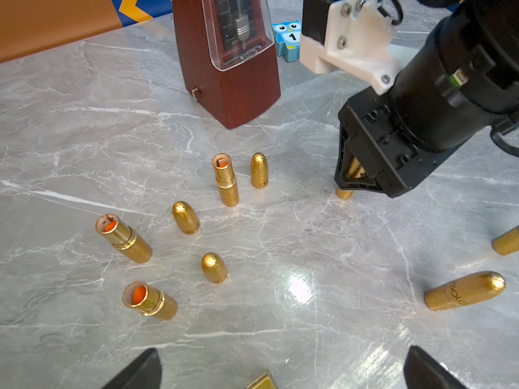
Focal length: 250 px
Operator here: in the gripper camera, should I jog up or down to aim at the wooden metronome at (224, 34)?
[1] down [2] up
[2]
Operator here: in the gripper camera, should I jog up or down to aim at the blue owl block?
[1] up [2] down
[1]
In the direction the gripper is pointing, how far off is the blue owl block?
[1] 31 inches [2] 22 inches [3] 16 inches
[3]
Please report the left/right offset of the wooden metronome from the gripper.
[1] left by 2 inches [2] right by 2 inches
[1]
